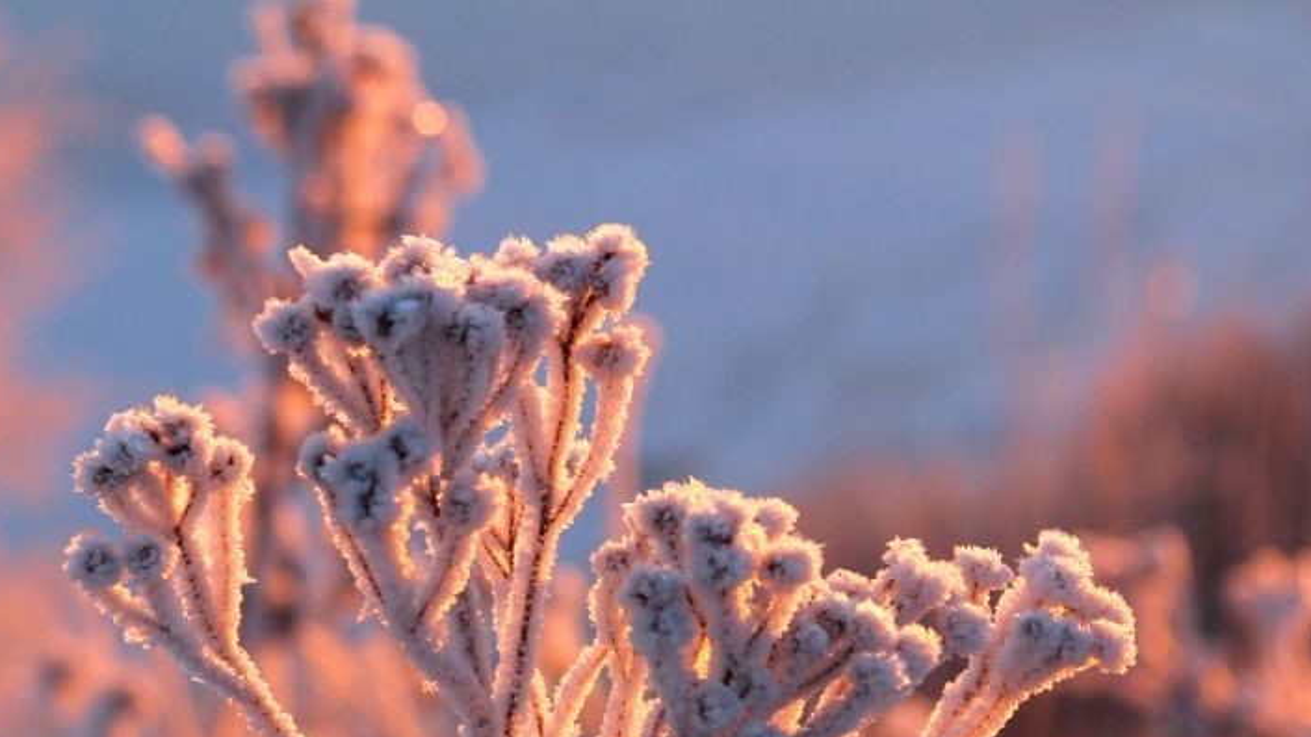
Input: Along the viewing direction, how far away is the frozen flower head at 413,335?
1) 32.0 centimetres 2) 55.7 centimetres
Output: 1
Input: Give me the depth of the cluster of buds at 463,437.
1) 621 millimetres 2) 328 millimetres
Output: 2
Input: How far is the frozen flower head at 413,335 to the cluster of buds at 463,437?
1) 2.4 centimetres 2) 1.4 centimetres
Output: 2
